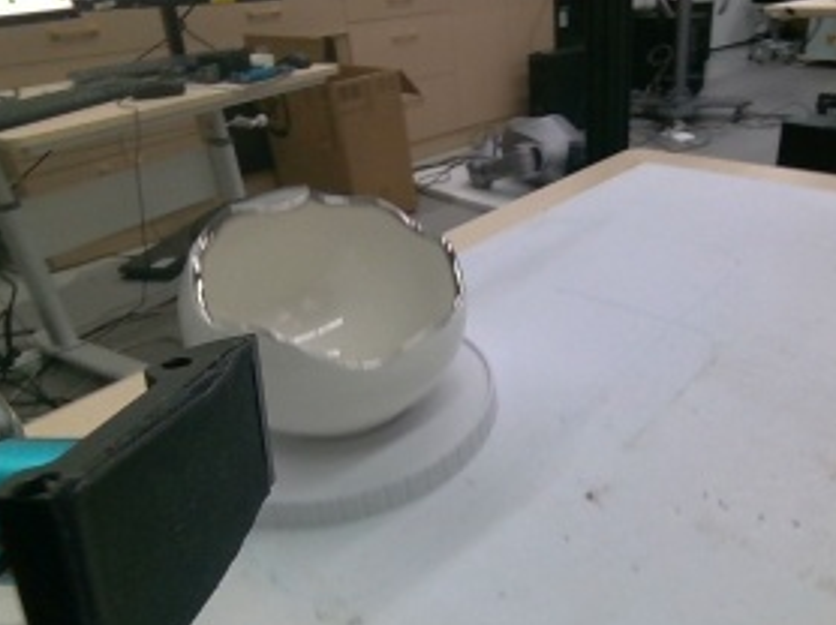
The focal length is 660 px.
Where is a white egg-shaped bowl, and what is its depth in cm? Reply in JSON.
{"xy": [320, 274], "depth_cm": 35.3}
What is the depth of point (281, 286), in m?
0.342
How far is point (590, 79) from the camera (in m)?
1.547
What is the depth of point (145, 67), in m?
1.519
